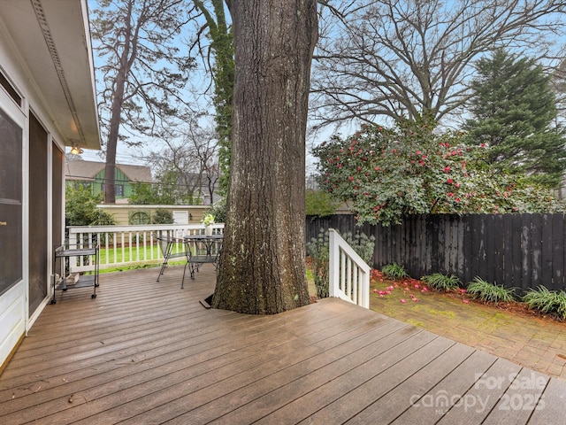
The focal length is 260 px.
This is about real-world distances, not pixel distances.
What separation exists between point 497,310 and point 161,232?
21.5ft

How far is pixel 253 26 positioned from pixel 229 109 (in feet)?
19.5

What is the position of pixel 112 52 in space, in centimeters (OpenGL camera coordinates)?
(-674, 632, -1045)

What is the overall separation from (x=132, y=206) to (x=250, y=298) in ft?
34.2

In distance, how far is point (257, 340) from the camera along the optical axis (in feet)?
7.12

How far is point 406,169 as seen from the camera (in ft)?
17.6

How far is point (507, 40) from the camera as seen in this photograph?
8.62m

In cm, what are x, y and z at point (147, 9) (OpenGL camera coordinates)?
(-478, 714, -929)

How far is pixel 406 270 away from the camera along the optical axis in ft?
19.2

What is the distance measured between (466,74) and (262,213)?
40.0 ft

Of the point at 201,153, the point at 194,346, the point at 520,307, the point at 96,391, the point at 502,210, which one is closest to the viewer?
the point at 96,391

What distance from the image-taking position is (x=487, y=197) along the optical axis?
5430 mm

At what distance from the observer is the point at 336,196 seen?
24.6ft

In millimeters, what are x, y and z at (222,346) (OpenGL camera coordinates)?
(-476, -1052, -2072)

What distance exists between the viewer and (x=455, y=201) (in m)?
4.85

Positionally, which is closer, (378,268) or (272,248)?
(272,248)

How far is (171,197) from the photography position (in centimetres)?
1316

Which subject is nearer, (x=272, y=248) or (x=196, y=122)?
(x=272, y=248)

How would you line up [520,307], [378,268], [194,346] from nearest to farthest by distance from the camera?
[194,346] < [520,307] < [378,268]

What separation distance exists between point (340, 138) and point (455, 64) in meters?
5.56

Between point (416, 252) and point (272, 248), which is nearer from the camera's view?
point (272, 248)

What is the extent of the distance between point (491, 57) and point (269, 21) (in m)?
15.0

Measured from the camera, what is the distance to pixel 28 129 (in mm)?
2576
